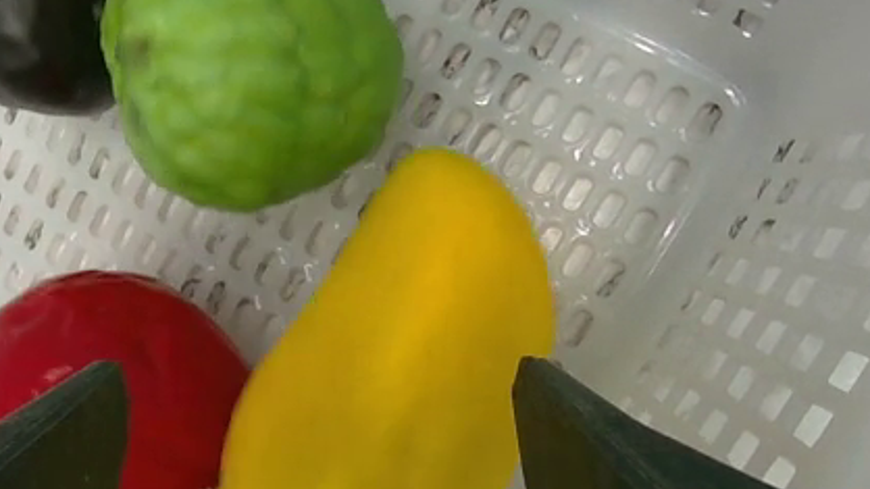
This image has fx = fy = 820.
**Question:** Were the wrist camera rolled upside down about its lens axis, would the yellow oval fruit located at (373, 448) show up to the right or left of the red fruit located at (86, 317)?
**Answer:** left

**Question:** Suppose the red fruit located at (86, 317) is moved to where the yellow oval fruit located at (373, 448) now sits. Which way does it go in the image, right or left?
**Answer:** right

